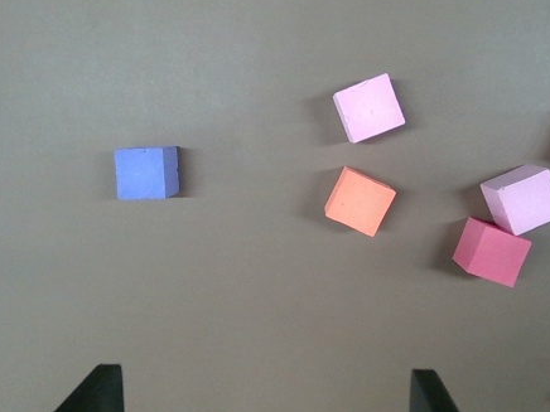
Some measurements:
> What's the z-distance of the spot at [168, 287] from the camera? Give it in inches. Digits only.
26.2
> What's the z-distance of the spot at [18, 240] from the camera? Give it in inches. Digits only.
26.5
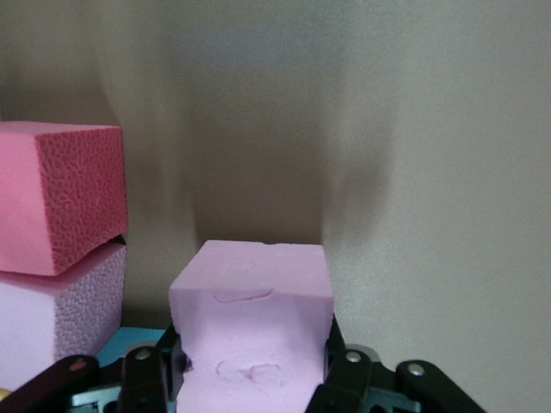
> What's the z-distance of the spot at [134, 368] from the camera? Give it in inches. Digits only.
4.2
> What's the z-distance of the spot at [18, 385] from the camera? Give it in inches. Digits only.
5.9
